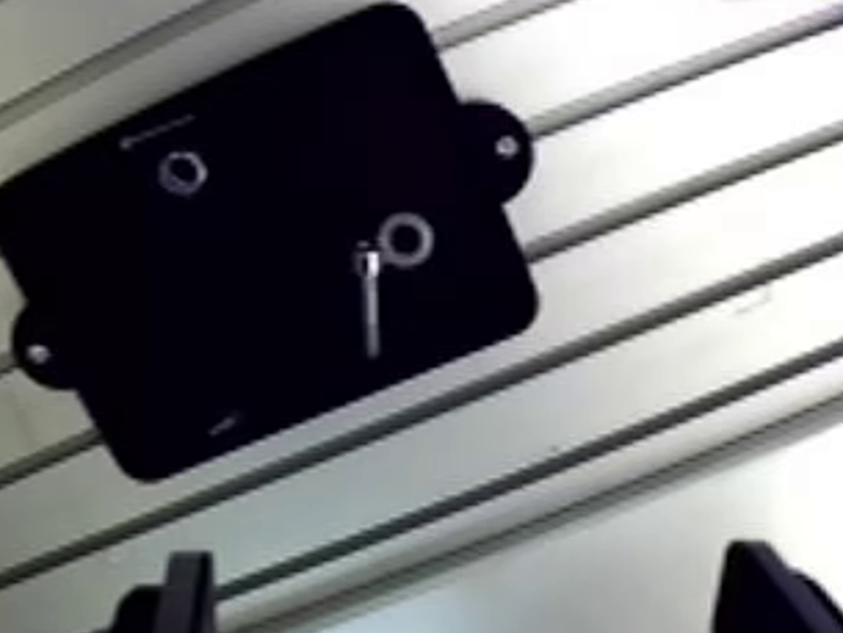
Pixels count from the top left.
To bring the black tray at (197,338) to the horizontal middle of the image, push it to the right.
Moving the black tray at (197,338) over to the small silver bolt requires a horizontal shift in the frame to the right.
